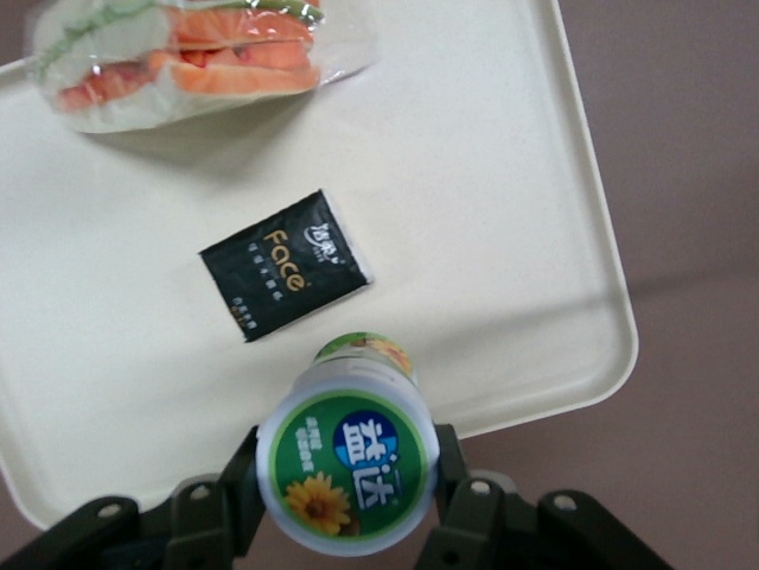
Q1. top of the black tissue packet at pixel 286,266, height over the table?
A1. 0.031 meters

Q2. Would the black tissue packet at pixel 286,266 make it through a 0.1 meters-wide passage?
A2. Yes

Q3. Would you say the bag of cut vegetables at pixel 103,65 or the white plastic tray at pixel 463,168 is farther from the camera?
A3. The white plastic tray

